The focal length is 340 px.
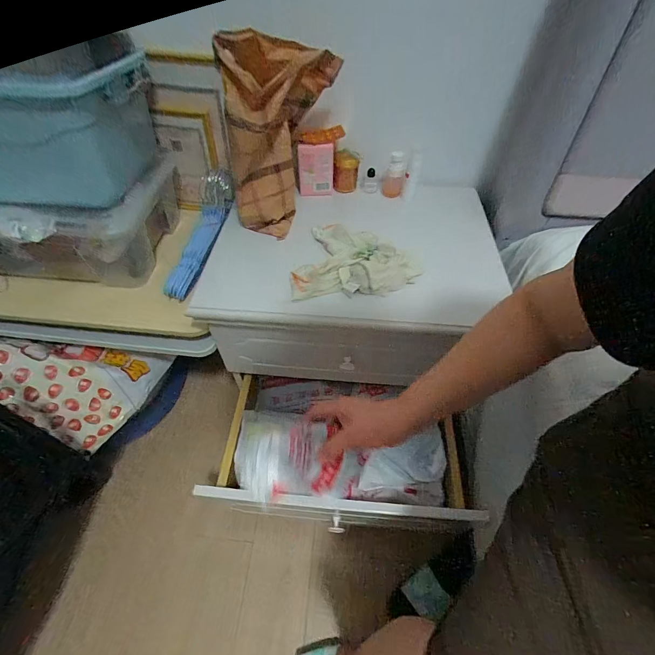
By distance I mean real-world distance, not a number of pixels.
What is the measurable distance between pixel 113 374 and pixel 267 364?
30.6 cm

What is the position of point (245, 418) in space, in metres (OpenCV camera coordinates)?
(-0.153, 0.171, 0.628)

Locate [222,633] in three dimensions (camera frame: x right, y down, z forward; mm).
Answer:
(-198, 573, 630)

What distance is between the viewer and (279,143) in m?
0.538

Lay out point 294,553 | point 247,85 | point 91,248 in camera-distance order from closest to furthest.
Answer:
point 247,85 → point 91,248 → point 294,553

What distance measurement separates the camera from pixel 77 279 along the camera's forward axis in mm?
601

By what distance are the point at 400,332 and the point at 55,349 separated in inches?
25.61

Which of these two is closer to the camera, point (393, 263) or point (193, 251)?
point (393, 263)

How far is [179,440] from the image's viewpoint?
87.3 cm

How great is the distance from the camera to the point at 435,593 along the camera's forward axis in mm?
644

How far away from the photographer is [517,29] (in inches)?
19.89

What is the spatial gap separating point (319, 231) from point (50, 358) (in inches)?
20.68

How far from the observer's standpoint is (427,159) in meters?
0.694

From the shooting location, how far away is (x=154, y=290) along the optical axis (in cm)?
65.8

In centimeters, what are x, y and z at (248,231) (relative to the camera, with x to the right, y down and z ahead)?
(-14.2, -17.4, 60.6)

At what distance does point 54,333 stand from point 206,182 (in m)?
0.386

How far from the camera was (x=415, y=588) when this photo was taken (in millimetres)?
659

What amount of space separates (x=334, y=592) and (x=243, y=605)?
0.176 metres

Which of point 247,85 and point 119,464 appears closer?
point 247,85

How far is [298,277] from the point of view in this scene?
1.740ft

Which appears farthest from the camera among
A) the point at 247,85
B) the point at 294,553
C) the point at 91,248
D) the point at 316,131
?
the point at 294,553

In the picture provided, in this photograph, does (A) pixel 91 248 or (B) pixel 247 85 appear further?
(A) pixel 91 248

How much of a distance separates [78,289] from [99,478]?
45.0 cm
